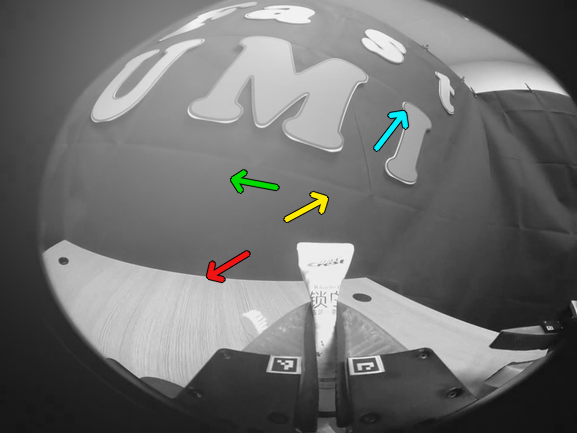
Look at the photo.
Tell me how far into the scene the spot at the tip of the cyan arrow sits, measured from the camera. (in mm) Approx. 460 millimetres.
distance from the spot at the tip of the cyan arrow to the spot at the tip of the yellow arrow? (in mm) Approx. 431 millimetres.
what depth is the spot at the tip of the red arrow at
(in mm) Approx. 454 millimetres.
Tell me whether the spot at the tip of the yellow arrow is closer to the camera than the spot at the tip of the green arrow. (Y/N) N.
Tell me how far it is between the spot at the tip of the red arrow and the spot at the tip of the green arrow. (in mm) Approx. 283 millimetres.
